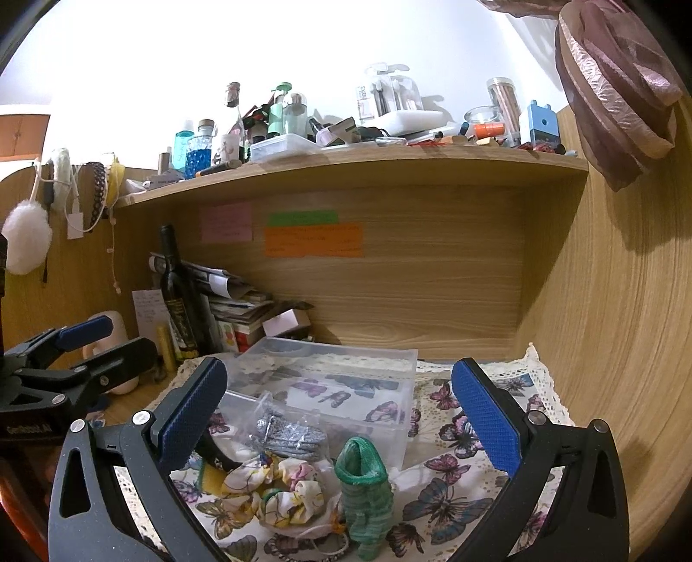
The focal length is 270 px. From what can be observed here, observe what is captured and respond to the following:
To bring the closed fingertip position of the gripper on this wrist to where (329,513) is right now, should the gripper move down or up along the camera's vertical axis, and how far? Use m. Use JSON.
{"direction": "down", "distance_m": 0.148}

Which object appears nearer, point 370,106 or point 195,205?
point 370,106

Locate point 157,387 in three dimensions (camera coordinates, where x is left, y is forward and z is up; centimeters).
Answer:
(34.7, 39.7, -19.2)

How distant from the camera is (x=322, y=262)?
1.702 ft

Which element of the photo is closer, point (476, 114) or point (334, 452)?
point (334, 452)

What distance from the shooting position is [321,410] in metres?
0.359

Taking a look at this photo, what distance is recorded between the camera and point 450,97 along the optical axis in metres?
0.395

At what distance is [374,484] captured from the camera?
0.146 meters

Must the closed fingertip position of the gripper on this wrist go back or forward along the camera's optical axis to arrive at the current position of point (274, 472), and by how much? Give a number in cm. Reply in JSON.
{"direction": "forward", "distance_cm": 5.4}

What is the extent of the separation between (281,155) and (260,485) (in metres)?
0.325

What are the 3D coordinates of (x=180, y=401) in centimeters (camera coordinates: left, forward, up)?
(5.3, 7.2, -3.8)

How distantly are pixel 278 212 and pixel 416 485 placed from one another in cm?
51.2

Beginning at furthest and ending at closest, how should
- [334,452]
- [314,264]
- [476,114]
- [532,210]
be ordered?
[314,264]
[532,210]
[476,114]
[334,452]

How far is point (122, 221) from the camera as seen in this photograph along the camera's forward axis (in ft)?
1.301

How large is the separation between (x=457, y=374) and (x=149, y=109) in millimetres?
1020

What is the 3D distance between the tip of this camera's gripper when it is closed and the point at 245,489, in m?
0.156

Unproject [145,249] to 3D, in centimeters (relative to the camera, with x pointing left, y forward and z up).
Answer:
(42.4, 46.9, 8.3)

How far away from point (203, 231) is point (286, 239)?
8.82 inches

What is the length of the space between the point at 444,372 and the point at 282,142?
0.417 metres

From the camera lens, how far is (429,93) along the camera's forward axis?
0.403 m

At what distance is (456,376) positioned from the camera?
4.04 inches

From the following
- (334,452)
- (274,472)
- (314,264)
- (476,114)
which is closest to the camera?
(274,472)

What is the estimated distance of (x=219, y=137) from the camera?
0.318 m

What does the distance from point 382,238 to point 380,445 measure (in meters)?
0.350

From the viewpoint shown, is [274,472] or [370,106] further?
[370,106]

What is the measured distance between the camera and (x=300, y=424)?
23.4 centimetres

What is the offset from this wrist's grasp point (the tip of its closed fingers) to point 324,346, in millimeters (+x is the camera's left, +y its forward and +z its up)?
(25, 283, -57)
